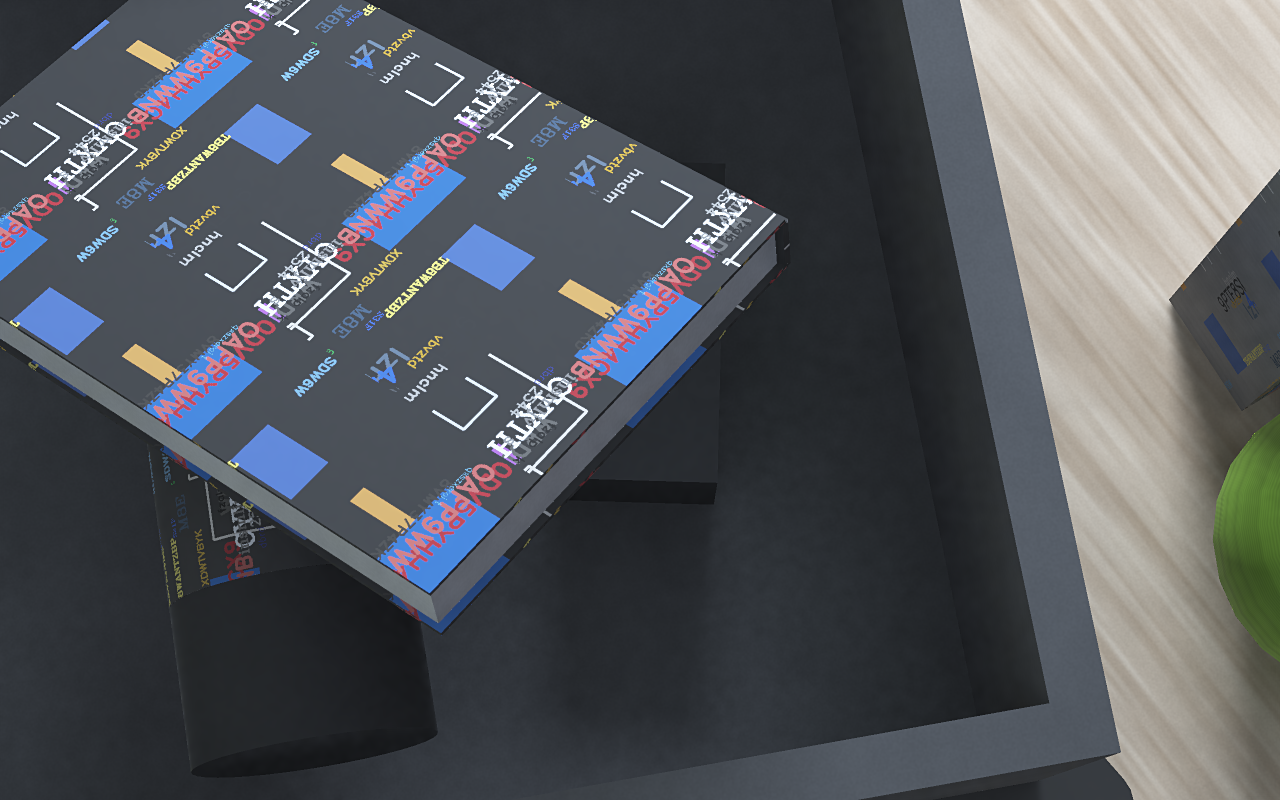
farther target (the spot at pixel (394, 309), the spot at pixel (110, 635)) ... The spot at pixel (110, 635).
camera range to the spot at pixel (442, 140) ... 0.58 meters.
the spot at pixel (927, 579) depth ... 0.69 meters.
the spot at pixel (442, 140) to the spot at pixel (110, 635) straight line ... 0.19 meters.
depth reading for the spot at pixel (56, 437) ... 0.70 meters.
depth of the spot at pixel (971, 40) ... 0.73 meters.
